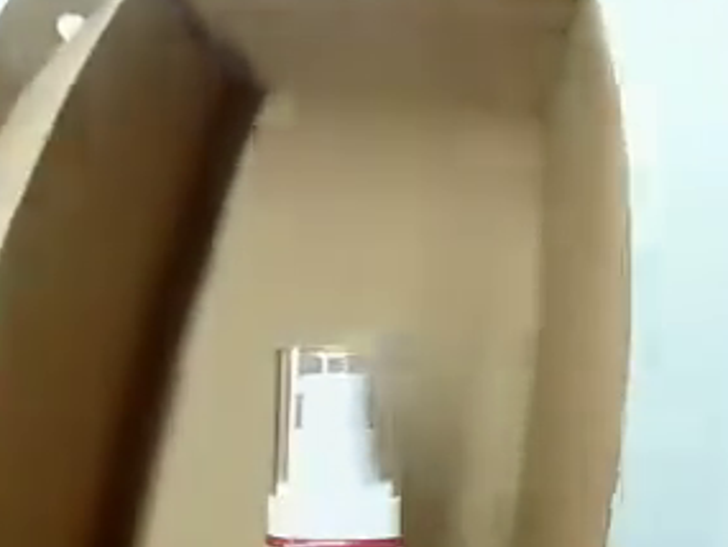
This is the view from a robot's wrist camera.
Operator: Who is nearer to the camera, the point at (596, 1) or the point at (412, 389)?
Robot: point at (596, 1)
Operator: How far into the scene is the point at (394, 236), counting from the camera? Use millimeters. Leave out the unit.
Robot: 212
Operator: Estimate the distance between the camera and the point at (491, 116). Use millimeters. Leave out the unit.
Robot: 231
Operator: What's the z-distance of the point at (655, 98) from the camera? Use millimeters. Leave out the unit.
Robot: 238
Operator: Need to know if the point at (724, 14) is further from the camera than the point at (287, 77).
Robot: Yes.
